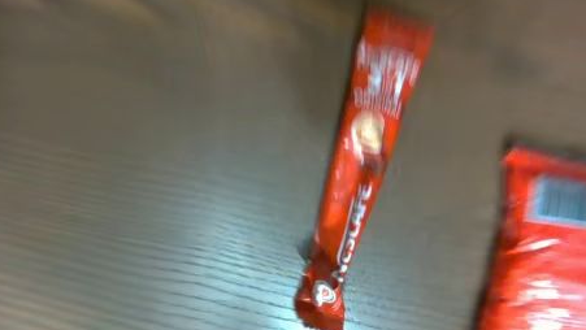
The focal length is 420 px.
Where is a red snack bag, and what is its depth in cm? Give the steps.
Location: (391, 50)
Edges: (308, 324), (401, 19)
Apparent size = sqrt((401 - 308)^2 + (324 - 19)^2) = 319 px
Actual size ≈ 15.2 cm
Distance = focal length * actual size / apparent size = 420 * 15.2 / 319 = 20.0 cm
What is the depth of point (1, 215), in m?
0.231
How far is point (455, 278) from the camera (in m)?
0.222
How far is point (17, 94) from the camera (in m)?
0.214
